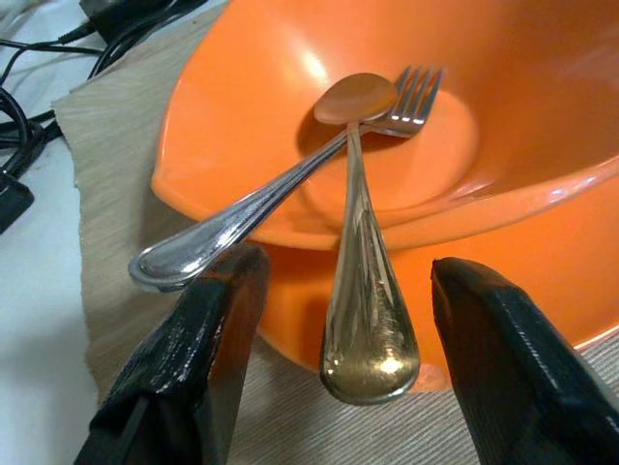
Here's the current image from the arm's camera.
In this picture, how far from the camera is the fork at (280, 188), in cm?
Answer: 14.3cm
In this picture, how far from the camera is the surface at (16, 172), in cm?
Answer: 27.6cm
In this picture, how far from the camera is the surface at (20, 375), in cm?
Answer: 19.6cm
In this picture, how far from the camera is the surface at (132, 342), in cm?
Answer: 18.2cm
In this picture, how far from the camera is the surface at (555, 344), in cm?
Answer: 6.3cm
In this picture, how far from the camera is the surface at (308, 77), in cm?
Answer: 21.0cm
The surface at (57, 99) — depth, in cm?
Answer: 34.6cm
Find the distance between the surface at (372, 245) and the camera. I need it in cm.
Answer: 10.8cm
